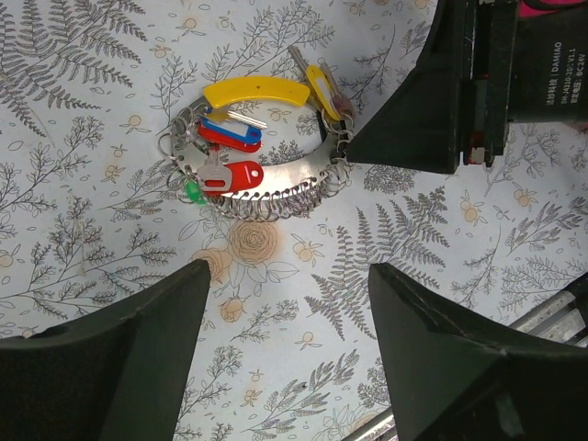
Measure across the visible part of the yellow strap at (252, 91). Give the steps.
True size ≈ 8.1 cm
Endpoints: (203, 93), (309, 90)
Apparent size = sqrt((309 - 203)^2 + (93 - 90)^2) = 106 px
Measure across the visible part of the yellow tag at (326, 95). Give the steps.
True size ≈ 4.9 cm
Endpoints: (309, 65), (340, 120)
Apparent size = sqrt((340 - 309)^2 + (120 - 65)^2) = 63 px
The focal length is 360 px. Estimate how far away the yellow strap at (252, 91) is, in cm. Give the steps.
Depth = focal length * true size / apparent size = 360 * 8.1 / 106 = 27.5 cm
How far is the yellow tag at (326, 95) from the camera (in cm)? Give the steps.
Depth = focal length * true size / apparent size = 360 * 4.9 / 63 = 28.0 cm
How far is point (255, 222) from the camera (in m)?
0.283
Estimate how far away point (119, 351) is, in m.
0.074
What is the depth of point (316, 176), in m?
0.289
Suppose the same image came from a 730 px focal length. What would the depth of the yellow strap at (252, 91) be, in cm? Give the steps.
Depth = focal length * true size / apparent size = 730 * 8.1 / 106 = 55.8 cm
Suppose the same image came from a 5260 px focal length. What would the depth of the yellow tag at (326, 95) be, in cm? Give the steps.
Depth = focal length * true size / apparent size = 5260 * 4.9 / 63 = 409.1 cm
